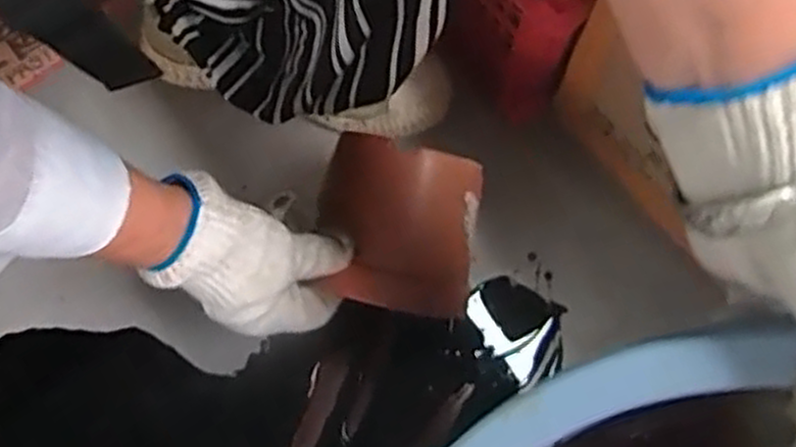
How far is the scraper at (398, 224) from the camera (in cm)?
50.5
